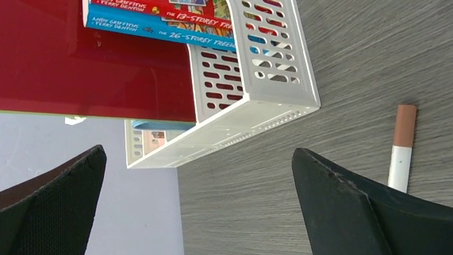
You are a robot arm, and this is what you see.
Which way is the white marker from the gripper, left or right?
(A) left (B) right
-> B
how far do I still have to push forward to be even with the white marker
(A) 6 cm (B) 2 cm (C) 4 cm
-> A
